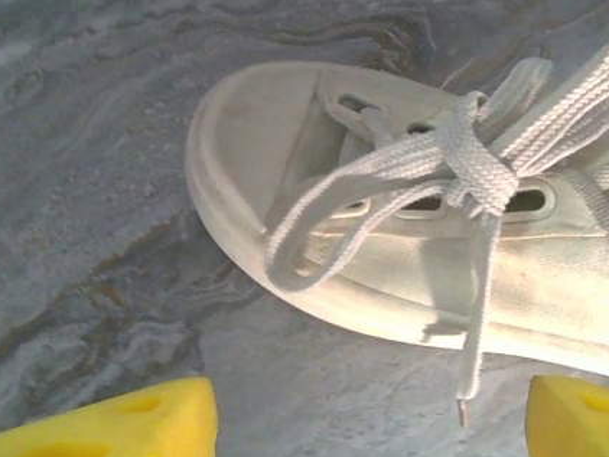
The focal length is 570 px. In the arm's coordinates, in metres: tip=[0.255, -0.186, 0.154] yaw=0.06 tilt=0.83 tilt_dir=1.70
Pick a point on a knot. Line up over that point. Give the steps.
Knot: pixel (478, 175)
Spot straight below the gripper: (397, 418)
Offset right in the image: about 0.027 m
Offset up in the image: about 0.061 m
Image right, in the arm's axes = (cos(yaw), sin(yaw)) = (cos(0.06), sin(0.06)) = (0.998, 0.060)
Image up, in the arm's axes = (-sin(yaw), cos(yaw)) = (-0.060, 0.998)
Move = offset right * image right + offset up * image up = 0.027 * (0.998, 0.060) + 0.061 * (-0.060, 0.998) = (0.023, 0.062) m
New position = tip + move = (0.255, -0.186) + (0.023, 0.062) = (0.278, -0.124) m
Distance to move = sqrt(0.023^2 + 0.062^2) = 0.066 m
Lined up to begin with (within 0.02 m)? 0.066 >= 0.02, so no
